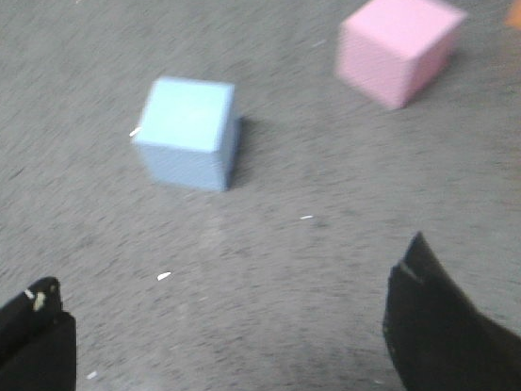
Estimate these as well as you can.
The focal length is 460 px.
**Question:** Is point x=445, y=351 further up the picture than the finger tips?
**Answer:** No.

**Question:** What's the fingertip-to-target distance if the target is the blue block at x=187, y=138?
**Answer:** Roughly 21.1 cm.

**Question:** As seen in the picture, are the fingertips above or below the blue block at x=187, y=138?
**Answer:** Below.

